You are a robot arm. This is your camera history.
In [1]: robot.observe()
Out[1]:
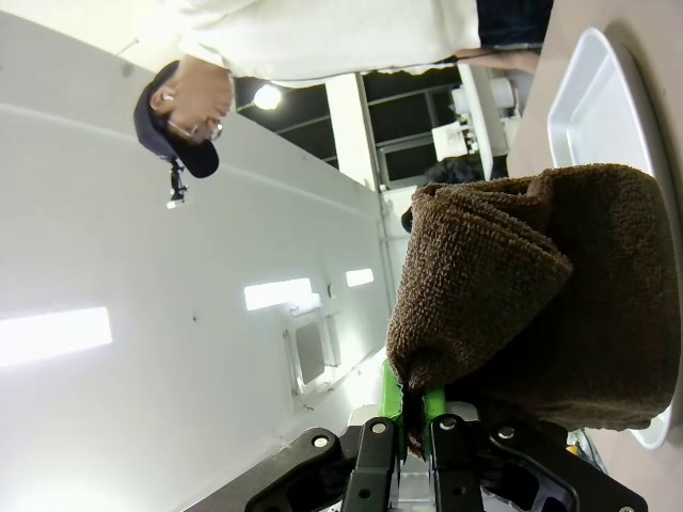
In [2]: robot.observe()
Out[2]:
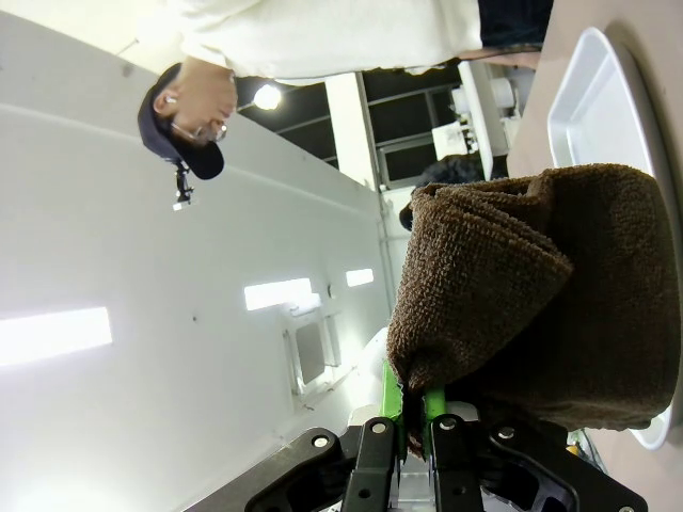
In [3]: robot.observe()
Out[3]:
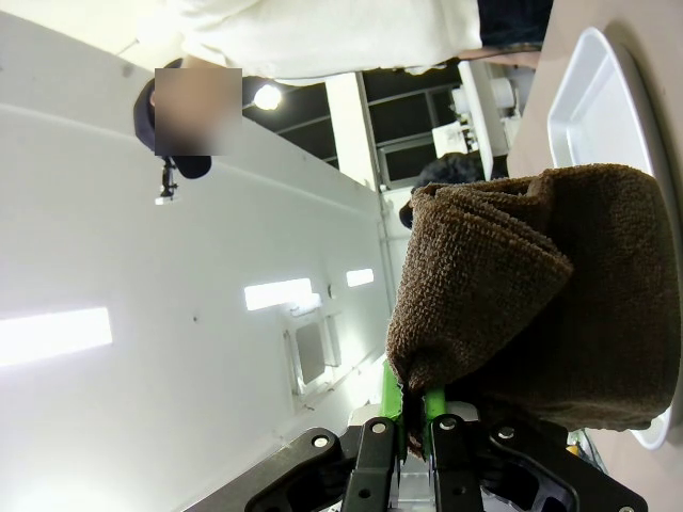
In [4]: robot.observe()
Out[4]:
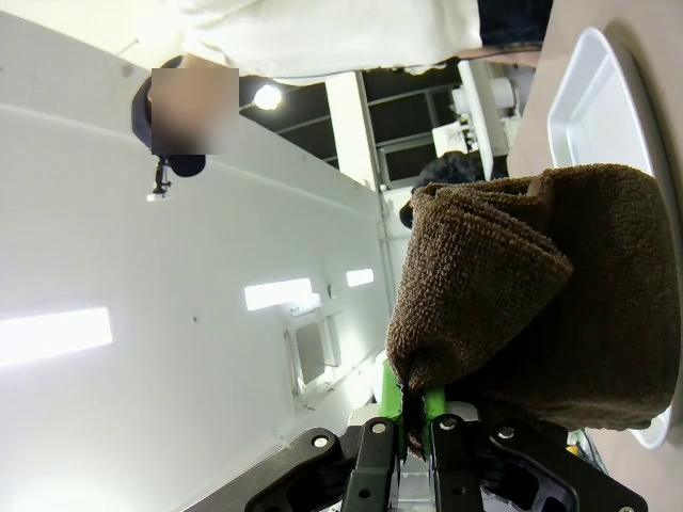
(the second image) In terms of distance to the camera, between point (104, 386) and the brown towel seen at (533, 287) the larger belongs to point (104, 386).
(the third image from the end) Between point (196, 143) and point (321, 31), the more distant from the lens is point (196, 143).
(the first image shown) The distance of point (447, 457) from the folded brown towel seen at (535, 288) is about 5.0 cm.
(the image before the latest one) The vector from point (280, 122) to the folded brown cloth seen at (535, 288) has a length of 616.2 cm.
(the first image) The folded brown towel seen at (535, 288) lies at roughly 9.7 cm from the camera.
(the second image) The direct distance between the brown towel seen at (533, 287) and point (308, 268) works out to 365.4 cm.
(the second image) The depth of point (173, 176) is 220.3 cm.
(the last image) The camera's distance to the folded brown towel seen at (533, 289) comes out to 9.9 cm.
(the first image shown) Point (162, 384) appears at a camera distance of 188.5 cm.
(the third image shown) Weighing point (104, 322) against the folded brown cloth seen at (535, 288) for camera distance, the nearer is the folded brown cloth seen at (535, 288).
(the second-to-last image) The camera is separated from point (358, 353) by 444.1 cm.
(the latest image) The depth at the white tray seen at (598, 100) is 30.6 cm.
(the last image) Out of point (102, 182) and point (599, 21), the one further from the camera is point (102, 182).
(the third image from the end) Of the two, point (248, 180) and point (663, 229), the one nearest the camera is point (663, 229).
